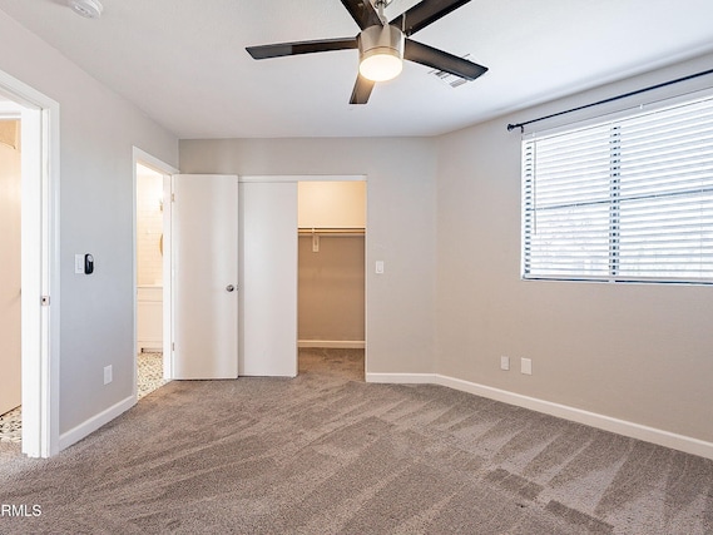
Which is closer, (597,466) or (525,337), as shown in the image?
(597,466)

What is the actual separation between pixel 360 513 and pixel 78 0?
9.07 feet

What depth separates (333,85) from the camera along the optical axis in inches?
103

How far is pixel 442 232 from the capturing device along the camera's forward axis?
3.59 meters

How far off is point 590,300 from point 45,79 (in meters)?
3.84

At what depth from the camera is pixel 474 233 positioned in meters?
3.38

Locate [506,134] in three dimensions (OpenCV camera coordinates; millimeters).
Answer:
(1293, -1144, 3163)

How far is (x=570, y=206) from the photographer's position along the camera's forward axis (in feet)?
9.28

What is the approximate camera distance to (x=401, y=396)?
3261mm

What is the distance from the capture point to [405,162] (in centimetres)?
366

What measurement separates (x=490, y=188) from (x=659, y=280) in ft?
4.58

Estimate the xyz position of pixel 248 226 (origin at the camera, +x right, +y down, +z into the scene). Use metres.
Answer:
(-1.12, -0.43, 3.76)

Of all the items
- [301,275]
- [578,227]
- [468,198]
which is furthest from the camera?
[301,275]

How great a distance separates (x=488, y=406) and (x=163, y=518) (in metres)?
2.42

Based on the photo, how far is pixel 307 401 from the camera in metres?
3.10

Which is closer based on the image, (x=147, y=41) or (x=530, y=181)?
(x=147, y=41)

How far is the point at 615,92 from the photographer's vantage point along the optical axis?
2.59 m

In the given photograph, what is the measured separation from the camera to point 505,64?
235 cm

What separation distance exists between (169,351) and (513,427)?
3.20 meters

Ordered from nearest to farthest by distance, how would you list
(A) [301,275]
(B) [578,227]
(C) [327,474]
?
(C) [327,474] → (B) [578,227] → (A) [301,275]

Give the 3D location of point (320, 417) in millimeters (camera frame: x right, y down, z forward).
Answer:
(-278, 1143, 2776)

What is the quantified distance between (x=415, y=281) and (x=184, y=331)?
236cm

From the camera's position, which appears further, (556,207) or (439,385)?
(439,385)
